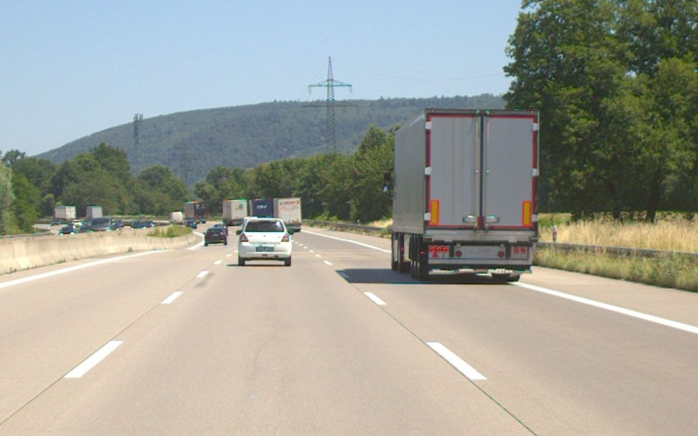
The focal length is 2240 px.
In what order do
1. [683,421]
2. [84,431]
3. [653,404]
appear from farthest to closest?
[653,404] → [683,421] → [84,431]

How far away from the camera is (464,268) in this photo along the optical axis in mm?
49735

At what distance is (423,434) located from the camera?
15567 millimetres

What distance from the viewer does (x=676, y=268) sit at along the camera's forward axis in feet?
167

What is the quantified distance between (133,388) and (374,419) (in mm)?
3417

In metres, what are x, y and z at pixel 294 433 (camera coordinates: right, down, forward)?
(-0.38, 1.49, 15.55)

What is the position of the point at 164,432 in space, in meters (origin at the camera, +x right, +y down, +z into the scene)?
(-1.28, 1.48, 15.50)

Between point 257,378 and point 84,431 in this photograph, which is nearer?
point 84,431

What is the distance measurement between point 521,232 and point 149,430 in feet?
113

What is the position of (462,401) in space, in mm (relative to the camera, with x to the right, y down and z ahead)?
(924, 1492, 18292)

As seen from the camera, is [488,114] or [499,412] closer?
[499,412]

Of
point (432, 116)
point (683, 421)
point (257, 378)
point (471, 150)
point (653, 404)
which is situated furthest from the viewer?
point (432, 116)

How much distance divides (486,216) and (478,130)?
6.24 feet

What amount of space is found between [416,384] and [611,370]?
8.72 ft

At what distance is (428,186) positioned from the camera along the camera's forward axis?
163 feet

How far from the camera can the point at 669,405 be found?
59.1 feet

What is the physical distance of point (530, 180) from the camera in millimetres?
49745

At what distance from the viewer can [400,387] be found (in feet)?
64.6

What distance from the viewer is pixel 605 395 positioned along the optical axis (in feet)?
62.2

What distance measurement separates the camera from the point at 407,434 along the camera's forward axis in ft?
50.7

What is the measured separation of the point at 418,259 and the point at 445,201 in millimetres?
10796

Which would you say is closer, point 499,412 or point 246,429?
point 246,429

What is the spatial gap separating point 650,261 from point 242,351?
108 ft
